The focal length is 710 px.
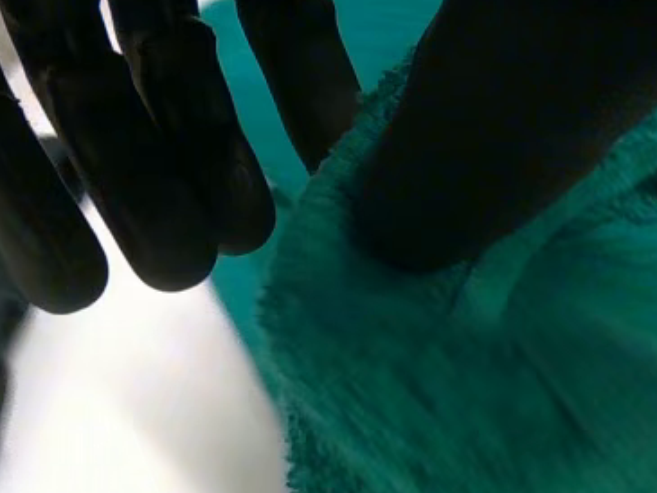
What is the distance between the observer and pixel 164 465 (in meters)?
0.22

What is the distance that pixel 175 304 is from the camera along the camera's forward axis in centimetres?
26.9

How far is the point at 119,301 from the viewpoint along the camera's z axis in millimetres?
291

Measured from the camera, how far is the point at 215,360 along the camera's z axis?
23.8 centimetres

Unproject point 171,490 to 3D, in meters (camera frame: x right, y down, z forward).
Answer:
(-0.048, 0.076, 0.211)

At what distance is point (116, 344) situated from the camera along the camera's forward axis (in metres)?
0.27

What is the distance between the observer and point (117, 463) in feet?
0.75

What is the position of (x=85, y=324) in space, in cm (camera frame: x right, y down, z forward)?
(-10.5, 3.4, 29.4)

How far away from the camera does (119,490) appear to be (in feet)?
0.72

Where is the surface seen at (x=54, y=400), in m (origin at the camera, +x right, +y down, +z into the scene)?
(-0.109, 0.062, 0.269)

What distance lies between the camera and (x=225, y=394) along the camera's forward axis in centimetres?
22.5

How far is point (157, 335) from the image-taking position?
0.865 feet
